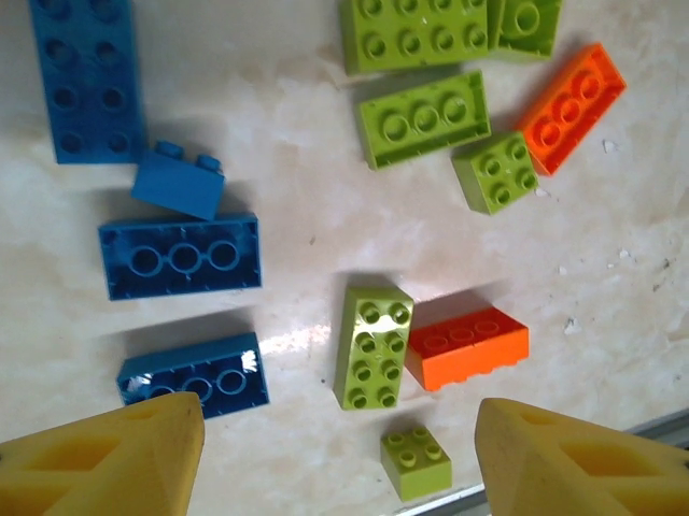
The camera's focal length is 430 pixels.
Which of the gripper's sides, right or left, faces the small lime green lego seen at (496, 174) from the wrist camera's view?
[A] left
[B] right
B
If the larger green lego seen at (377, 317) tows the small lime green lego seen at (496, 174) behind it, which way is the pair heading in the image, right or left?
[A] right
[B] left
B
